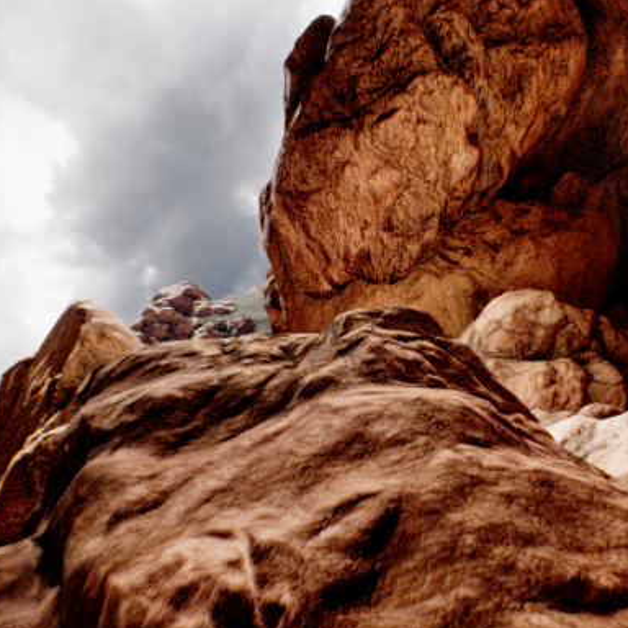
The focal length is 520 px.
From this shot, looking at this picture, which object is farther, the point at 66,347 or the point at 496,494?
the point at 66,347

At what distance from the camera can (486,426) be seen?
906 cm

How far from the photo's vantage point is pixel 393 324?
14.9 meters

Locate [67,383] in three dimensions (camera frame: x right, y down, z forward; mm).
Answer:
(-11329, 3311, 25854)

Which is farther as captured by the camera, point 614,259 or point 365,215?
point 614,259

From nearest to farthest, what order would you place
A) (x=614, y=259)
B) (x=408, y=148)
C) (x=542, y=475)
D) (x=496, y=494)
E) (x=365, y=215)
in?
(x=496, y=494) → (x=542, y=475) → (x=408, y=148) → (x=365, y=215) → (x=614, y=259)

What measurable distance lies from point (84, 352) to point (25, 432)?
511 cm

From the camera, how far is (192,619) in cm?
578

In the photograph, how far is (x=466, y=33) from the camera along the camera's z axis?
27.5 metres

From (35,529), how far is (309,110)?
26293 mm

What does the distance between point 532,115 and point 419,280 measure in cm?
1122

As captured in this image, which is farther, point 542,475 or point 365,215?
point 365,215

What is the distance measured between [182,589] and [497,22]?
3026cm

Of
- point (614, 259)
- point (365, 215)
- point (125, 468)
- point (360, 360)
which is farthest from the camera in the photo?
point (614, 259)

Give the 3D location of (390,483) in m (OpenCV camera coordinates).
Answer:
(1.12, 2.43, 7.32)

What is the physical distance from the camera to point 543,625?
4917 mm

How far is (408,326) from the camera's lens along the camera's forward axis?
14996 millimetres

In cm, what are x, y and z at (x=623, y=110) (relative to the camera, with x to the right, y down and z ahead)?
(1858, -1215, 2988)

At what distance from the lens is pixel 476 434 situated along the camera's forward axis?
8516mm

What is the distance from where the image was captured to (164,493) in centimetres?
919

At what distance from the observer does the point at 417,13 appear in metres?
27.9

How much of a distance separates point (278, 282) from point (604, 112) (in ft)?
76.4

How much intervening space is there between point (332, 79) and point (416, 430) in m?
27.1
